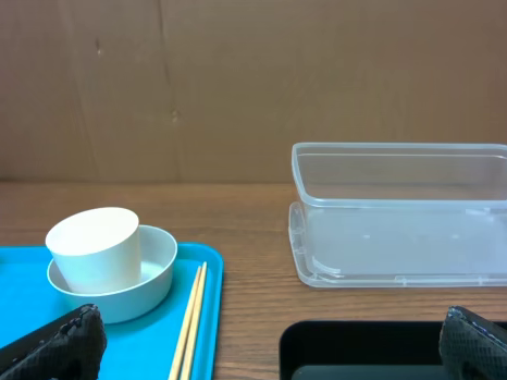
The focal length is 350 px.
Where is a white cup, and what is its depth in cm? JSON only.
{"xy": [91, 241], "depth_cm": 31.3}
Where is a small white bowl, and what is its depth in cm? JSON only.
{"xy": [125, 304], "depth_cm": 32.2}
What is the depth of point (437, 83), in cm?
56.7
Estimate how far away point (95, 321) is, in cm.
9.1
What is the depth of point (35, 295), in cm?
36.8
